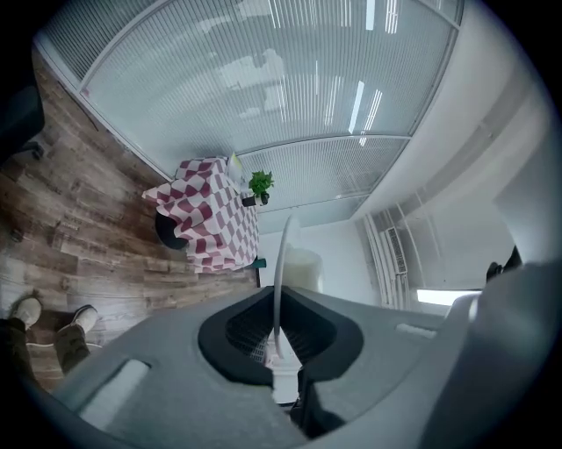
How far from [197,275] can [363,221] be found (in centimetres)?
329.4

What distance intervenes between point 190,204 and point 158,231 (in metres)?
0.642

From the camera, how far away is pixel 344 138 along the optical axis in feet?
3.077

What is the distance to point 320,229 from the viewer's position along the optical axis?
2.992 metres

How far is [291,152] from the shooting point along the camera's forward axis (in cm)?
104.3

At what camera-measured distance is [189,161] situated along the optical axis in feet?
2.318

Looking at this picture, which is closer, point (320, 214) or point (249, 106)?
point (249, 106)

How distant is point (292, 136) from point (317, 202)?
1.176m

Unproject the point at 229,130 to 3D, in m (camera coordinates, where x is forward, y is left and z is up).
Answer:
(0.771, 0.354, 0.646)

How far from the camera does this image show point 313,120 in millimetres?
788

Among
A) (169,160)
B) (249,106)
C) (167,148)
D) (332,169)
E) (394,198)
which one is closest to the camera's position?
(249,106)

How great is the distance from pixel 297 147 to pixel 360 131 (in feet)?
1.838

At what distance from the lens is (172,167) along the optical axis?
2.994 feet

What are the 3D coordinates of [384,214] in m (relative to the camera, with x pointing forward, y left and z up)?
(2.609, -2.387, 0.209)

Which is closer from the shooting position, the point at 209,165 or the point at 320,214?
the point at 209,165

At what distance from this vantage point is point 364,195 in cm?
193.4

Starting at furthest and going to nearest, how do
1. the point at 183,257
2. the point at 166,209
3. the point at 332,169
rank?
the point at 332,169, the point at 183,257, the point at 166,209

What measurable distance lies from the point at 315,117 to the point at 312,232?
2.474 meters

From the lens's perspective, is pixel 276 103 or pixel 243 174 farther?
pixel 243 174

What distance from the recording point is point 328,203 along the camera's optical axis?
202.2cm

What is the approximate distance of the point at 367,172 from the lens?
1.391m

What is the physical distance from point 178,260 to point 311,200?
175.1 centimetres

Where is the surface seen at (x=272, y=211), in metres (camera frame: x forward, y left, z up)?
(2.026, 0.128, 0.180)
